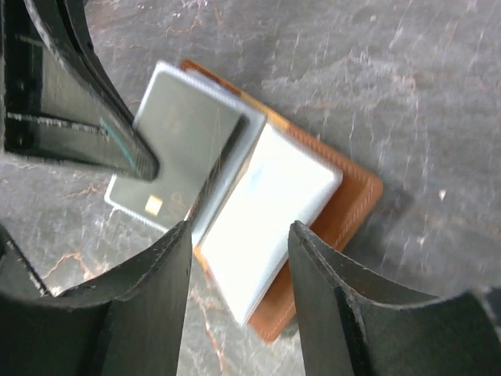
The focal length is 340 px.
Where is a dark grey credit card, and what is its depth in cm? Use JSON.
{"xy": [188, 125], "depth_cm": 18.8}
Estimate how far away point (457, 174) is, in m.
0.156
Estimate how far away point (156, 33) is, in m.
0.312
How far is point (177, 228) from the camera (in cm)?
13.1
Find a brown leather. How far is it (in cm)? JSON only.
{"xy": [349, 207], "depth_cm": 15.7}
